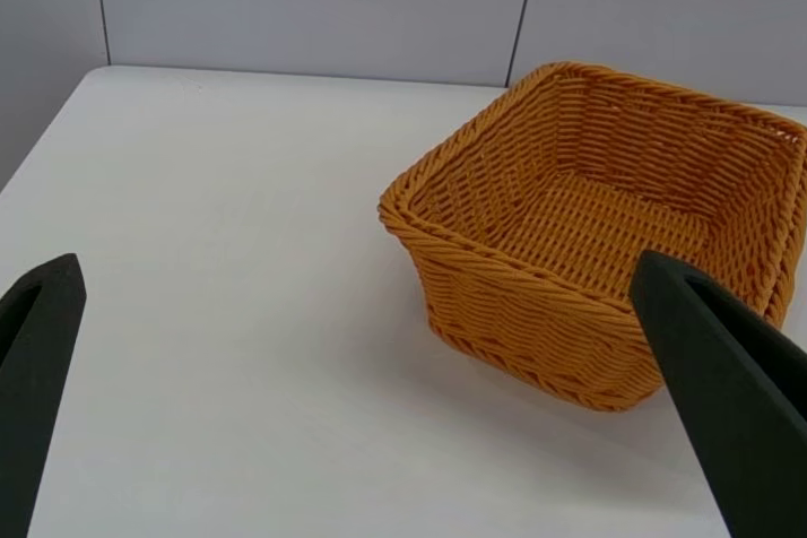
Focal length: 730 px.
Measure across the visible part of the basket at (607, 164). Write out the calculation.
Actual size ≈ 20.8 cm
Edges: (393, 182), (791, 290)
Size in the image = √((791 - 393)² + (290 - 182)²) = 412 px
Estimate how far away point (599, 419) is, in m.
0.393
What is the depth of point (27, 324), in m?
0.097
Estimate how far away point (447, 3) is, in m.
0.664
